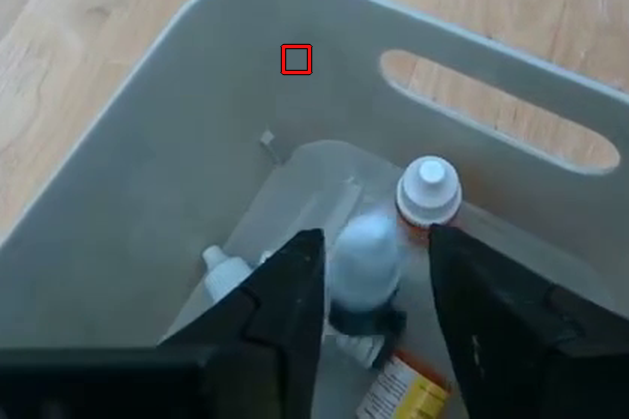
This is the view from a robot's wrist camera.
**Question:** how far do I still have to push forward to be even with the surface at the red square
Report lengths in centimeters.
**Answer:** 3.7

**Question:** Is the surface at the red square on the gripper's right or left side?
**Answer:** left

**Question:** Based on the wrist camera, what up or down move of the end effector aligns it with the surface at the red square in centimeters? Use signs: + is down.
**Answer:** -3.4

